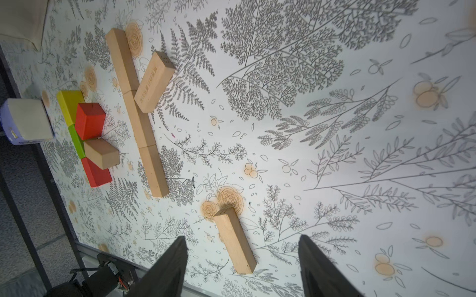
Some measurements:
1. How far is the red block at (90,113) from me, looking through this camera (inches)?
roughly 11.3 inches
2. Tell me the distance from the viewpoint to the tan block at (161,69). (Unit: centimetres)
roughly 19.5 centimetres
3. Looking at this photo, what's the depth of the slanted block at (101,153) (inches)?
roughly 11.6 inches
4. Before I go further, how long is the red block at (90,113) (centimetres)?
roughly 6.5 centimetres
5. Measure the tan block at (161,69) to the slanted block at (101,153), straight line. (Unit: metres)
roughly 0.205 metres
